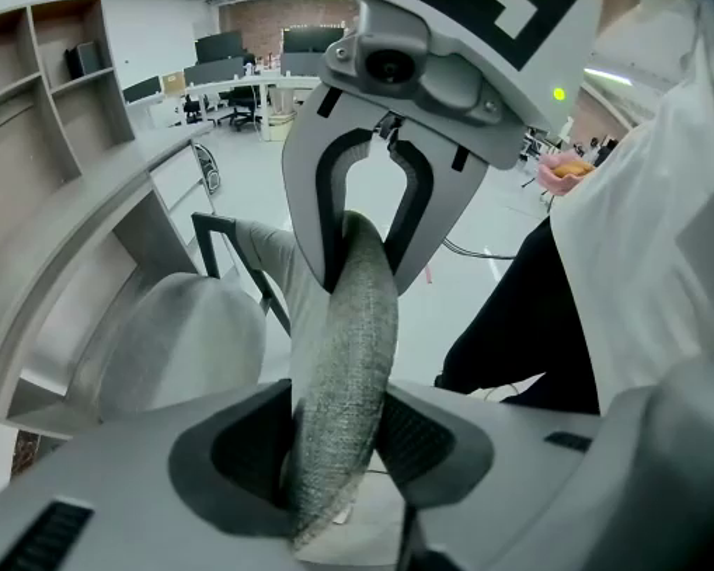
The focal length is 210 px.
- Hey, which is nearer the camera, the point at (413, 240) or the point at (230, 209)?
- The point at (413, 240)
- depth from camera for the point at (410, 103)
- 7.3 centimetres
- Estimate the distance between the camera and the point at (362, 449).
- 7.6 centimetres
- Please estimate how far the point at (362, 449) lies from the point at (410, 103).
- 14.7 centimetres
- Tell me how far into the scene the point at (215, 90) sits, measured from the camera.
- 152.2 centimetres
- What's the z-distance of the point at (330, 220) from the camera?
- 10.4 centimetres
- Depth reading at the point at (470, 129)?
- 7.7 centimetres
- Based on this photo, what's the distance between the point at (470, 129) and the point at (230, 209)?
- 167.5 centimetres
